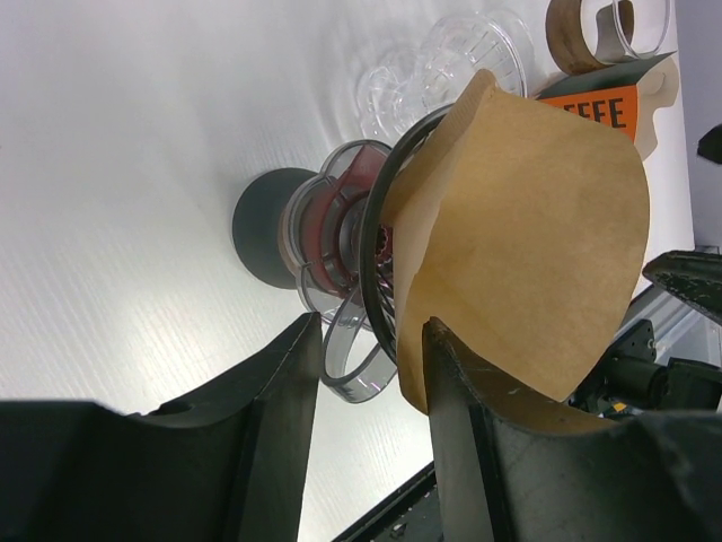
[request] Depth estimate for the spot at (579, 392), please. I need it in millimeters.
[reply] Estimated at 541 millimeters.
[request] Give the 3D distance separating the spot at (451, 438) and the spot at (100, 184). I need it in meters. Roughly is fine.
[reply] Straight line: 0.27 meters.
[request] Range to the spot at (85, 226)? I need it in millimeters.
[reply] Roughly 271 millimeters.
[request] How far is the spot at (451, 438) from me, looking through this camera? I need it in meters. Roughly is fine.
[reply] Approximately 0.10 meters.
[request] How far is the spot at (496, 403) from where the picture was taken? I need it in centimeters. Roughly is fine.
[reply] Close to 8 centimeters.
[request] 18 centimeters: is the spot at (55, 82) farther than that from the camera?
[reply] Yes
